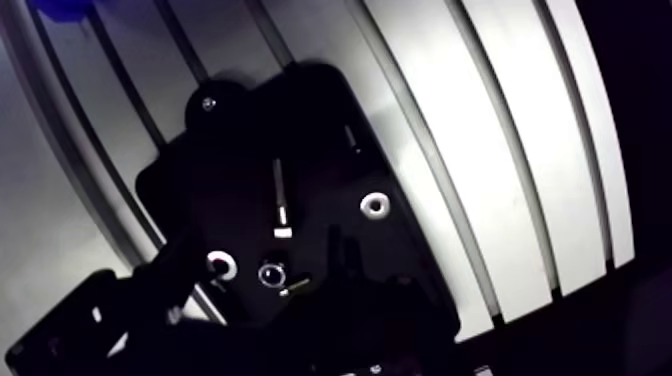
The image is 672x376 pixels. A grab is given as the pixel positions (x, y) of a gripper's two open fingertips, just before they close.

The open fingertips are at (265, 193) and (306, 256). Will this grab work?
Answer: No

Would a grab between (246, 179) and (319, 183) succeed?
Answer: Yes

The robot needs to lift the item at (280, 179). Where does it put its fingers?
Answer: [[239, 207], [328, 205]]

